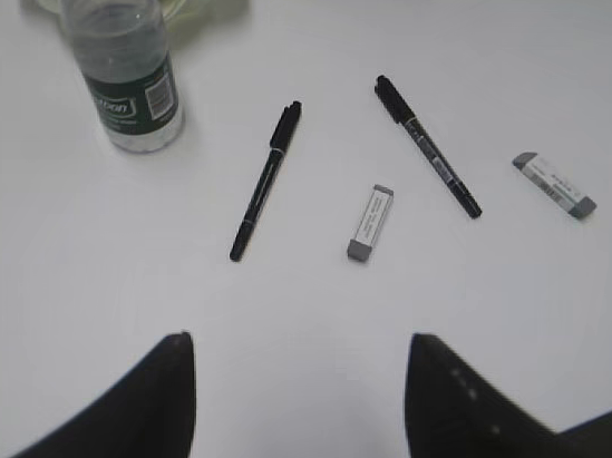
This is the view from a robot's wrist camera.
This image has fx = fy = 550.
Question: Relative move from jaws to the black pen at x=395, y=104? Use cm. Round it.
Answer: 8cm to the right, then 1cm up, then 34cm forward

Question: lateral delta fingertips to the eraser at x=360, y=246
Use cm. Round it.
Answer: 5cm to the right

Question: The eraser at x=360, y=246 — how far ahead of the fingertips along the approach axis? Use cm. Round it.
Answer: 24cm

